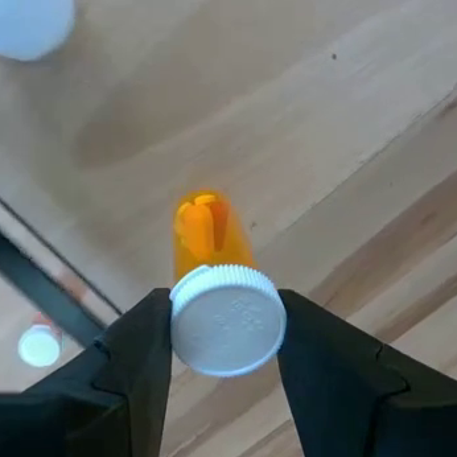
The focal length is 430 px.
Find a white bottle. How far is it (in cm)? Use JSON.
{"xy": [13, 27], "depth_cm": 10.3}
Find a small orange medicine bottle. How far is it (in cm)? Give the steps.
Pixel: (229, 311)
Edge pixels: (175, 284), (270, 281)
Size in the image = √((270 − 175)² + (284 − 281)²) = 95 px
Actual size ≈ 2.2 cm
Distance from the camera = focal length × actual size / size in the image = 430 × 2.2 / 95 = 10.0 cm
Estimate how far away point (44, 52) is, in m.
0.135
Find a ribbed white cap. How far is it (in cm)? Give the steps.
Pixel: (40, 346)
Edge pixels: (19, 345), (61, 345)
Size in the image = 61 − 19 = 42 px
Actual size ≈ 2.8 cm
Distance from the camera = focal length × actual size / size in the image = 430 × 2.8 / 42 = 28.7 cm
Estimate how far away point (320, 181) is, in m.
0.157
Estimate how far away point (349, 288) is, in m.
0.336
